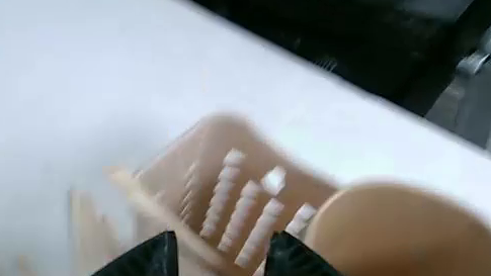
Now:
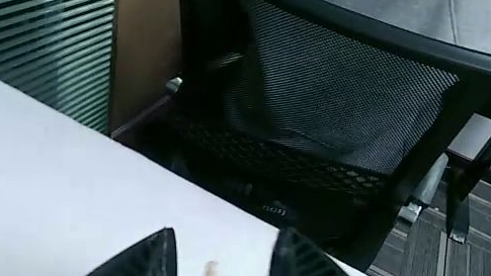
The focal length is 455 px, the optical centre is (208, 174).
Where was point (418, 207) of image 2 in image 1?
[480, 59]
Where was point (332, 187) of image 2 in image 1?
[387, 39]
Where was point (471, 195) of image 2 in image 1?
out of view
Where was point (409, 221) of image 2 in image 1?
[468, 75]
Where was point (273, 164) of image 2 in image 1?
[324, 15]
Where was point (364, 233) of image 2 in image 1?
[418, 88]
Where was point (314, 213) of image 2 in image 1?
[365, 69]
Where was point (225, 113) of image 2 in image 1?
out of view
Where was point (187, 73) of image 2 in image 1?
out of view
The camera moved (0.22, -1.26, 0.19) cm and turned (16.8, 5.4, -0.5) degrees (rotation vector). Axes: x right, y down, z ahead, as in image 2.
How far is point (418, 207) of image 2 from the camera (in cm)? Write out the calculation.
Same point in image 1: (480, 59)
Lens distortion: small
With the camera's turn undone = (480, 59) rotated by (-16.8, -5.4, 0.5) degrees = (418, 199)
Shift in y = 199 - 207 = -8 px, too small to triangulate
Depth by eye ≈ 74.2 cm
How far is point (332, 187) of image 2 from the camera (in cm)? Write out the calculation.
Same point in image 1: (387, 39)
Lens distortion: small
With the camera's turn undone = (387, 39) rotated by (-16.8, -5.4, 0.5) degrees = (333, 179)
Shift in y = 179 - 187 = -8 px, too small to triangulate
Depth by eye ≈ 77.8 cm
